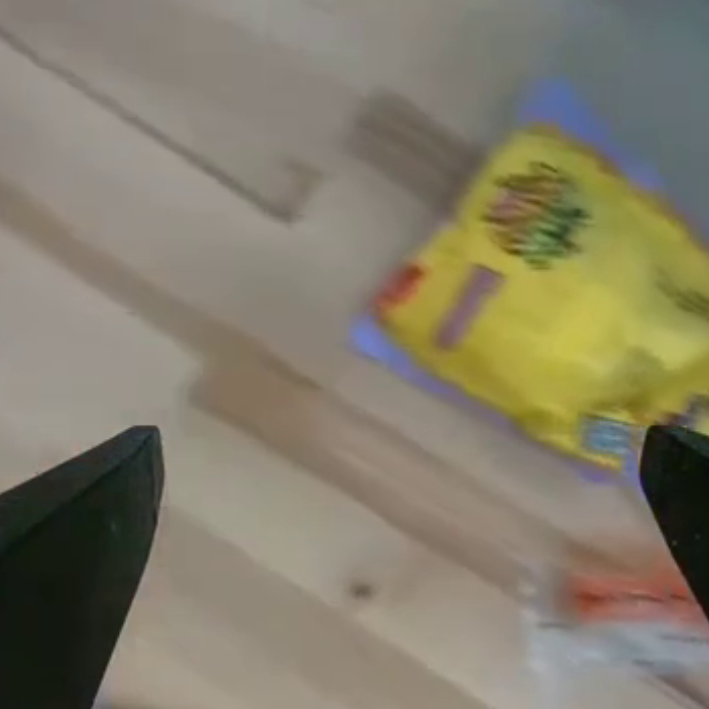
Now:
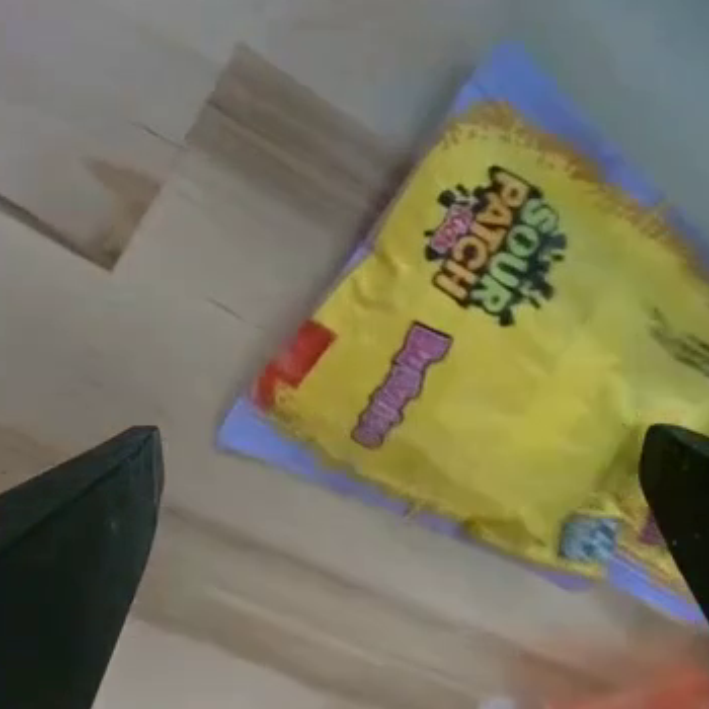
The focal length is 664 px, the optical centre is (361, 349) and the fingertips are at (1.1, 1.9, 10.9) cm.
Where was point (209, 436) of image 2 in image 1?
[342, 337]
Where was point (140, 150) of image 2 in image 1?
[311, 152]
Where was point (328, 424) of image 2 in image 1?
[419, 333]
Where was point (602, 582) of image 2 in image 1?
[619, 473]
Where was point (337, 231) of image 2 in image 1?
[432, 204]
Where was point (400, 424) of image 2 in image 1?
[467, 334]
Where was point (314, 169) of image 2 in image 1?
[423, 164]
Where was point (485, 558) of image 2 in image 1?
[528, 446]
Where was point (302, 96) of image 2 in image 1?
[416, 116]
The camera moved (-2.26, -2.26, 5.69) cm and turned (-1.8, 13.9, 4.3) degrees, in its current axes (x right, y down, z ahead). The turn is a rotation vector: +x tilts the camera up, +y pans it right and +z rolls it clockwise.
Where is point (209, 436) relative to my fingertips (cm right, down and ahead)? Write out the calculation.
Match in image 1: (342, 337)
Lens distortion: small
Corrected for the turn = (342, 337) rotated by (1.8, -13.9, -4.3) degrees = (175, 323)
Disparity in y = 323 − 436 = -113 px
Pixels from centre = 323 − 349 = -26 px
Depth = (focal length × move down − pixels from centre × move ahead) / disparity = (664 × (-2.26) − (-26) × 5.69) / (-113) = (-1500.64 − (-147.94)) / (-113) = -1352.7 / (-113) = 12.0 cm
Right of the camera = (x − centre x) × depth / focal length = (209 − 361) × 12.0 / 664 = -2.7 cm
Down from the camera = (y − centre y) × depth / focal length = (436 − 349) × 12.0 / 664 = 1.6 cm
From the fingertips = (right, down, depth) − fingertips = (-2.7, 1.6, 12.0) − (1.1, 1.9, 10.9) = (-3.8, -0.3, 1.1) cm
Between the fingers? maybe
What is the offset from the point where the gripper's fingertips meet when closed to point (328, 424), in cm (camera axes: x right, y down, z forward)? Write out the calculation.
Match in image 1: (419, 333)
Lens distortion: small
Corrected for the turn = (419, 333) rotated by (1.8, -13.9, -4.3) degrees = (255, 314)
Disparity in y = 314 − 424 = -110 px
Pixels from centre = 314 − 349 = -35 px
Depth = (focal length × move down − pixels from centre × move ahead) / disparity = (664 × (-2.26) − (-35) × 5.69) / (-110) = (-1500.64 − (-199.15)) / (-110) = -1301.49 / (-110) = 11.8 cm
Right of the camera = (x − centre x) × depth / focal length = (328 − 361) × 11.8 / 664 = -0.6 cm
Down from the camera = (y − centre y) × depth / focal length = (424 − 349) × 11.8 / 664 = 1.3 cm
From the fingertips = (right, down, depth) − fingertips = (-0.6, 1.3, 11.8) − (1.1, 1.9, 10.9) = (-1.7, -0.6, 0.9) cm
Between the fingers? maybe
